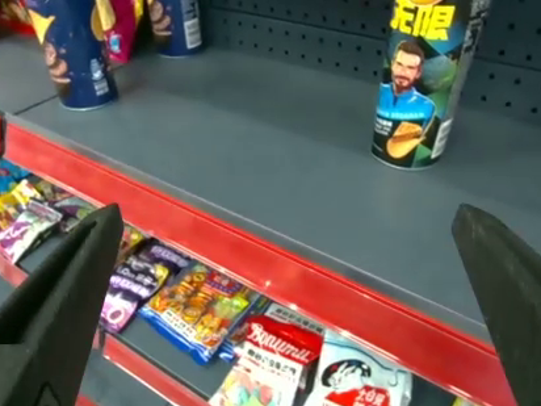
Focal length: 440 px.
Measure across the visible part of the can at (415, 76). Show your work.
Physical span: about 6.1 cm
Edge pixels: (383, 69), (461, 86)
Span in the image = sqrt((461 - 383)^2 + (86 - 69)^2) = 80 px
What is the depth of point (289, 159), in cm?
40.4
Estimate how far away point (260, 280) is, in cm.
33.3
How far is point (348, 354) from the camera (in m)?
0.66
